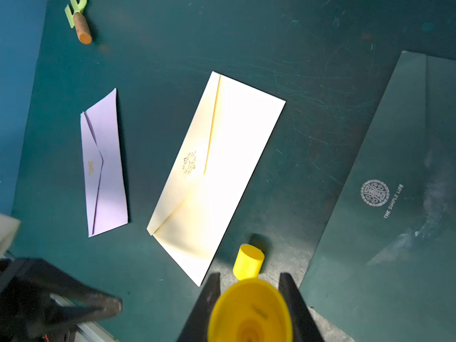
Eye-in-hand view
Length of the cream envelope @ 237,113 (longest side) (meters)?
0.223
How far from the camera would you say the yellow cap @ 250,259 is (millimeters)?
209
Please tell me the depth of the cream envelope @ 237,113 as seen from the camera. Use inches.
10.1
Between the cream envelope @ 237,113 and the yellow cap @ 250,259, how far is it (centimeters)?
15.0
